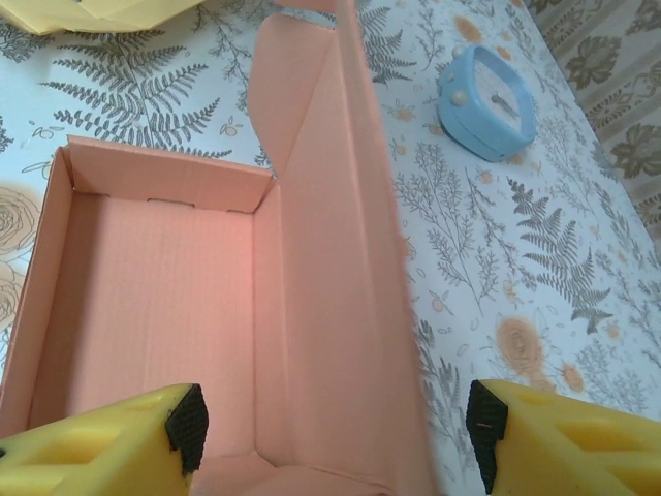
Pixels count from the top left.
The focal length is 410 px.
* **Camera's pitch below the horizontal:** 56 deg
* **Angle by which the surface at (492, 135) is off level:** 90 deg
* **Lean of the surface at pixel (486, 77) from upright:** 82 deg
